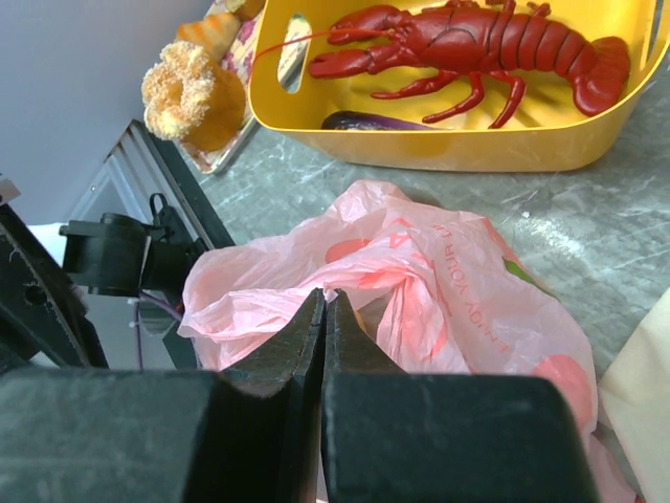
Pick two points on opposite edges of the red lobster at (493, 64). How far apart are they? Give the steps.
True span ≈ 27.9 cm
Opposite edges: (309, 64), (629, 64)
Apparent span = 629 − 309 = 320 px
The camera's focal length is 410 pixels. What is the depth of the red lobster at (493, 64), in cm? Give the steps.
Depth = focal length × true span / apparent span = 410 × 27.9 / 320 = 35.7 cm
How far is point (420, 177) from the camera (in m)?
0.404
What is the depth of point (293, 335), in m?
0.100
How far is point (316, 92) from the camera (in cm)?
44.1
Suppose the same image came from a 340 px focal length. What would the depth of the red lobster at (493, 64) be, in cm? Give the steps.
Depth = focal length × true span / apparent span = 340 × 27.9 / 320 = 29.6 cm
